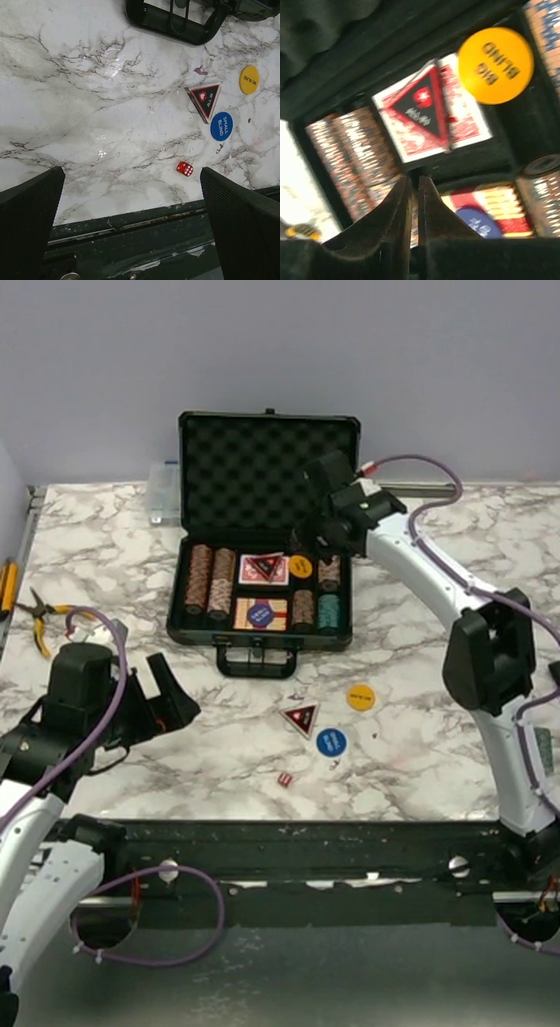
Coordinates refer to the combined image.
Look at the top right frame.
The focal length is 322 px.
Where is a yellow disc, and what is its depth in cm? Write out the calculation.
Pixel: (495, 65)
Edges: (480, 30), (510, 99)
Apparent span = √((510 - 480)² + (99 - 30)²) = 75 px
Actual span ≈ 4.8 cm
Depth = focal length × actual span / apparent span = 322 × 4.8 / 75 = 20.6 cm
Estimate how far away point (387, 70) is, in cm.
24.0
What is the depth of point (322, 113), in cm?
30.3
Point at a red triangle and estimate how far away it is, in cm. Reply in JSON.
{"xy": [425, 103], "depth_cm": 23.9}
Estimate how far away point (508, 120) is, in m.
0.22
